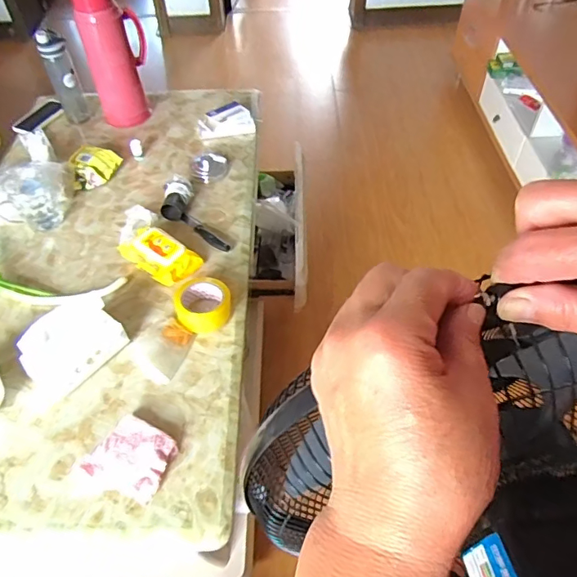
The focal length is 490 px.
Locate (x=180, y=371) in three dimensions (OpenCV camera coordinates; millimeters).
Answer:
(-197, 151, 897)

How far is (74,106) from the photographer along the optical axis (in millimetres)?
1407

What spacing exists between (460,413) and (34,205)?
114.1 cm

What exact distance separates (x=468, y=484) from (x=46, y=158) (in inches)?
52.19

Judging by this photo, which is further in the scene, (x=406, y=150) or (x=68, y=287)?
(x=406, y=150)

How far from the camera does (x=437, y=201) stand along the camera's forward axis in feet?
6.13

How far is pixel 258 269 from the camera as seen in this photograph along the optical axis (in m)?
1.43

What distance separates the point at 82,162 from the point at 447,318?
121.7 cm

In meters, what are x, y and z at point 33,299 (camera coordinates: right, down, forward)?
(-0.518, 0.022, 1.002)

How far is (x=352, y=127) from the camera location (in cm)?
220.0

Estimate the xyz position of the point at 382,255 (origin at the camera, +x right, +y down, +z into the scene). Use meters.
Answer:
(0.347, -0.122, 1.816)

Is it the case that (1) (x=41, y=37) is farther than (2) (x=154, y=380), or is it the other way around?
(1) (x=41, y=37)

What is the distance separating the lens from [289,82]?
2331 millimetres

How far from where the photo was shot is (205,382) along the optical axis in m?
0.88

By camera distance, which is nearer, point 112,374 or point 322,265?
point 112,374

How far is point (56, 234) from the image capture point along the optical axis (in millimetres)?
1146

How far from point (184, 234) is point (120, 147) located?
379 millimetres

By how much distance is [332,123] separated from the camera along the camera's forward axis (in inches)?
86.00

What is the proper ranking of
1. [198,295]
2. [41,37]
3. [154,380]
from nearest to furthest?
1. [154,380]
2. [198,295]
3. [41,37]

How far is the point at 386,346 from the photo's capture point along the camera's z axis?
18.3 cm

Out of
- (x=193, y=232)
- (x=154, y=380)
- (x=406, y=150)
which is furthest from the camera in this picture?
(x=406, y=150)

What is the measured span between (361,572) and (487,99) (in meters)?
2.07

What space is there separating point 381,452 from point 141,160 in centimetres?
124.7
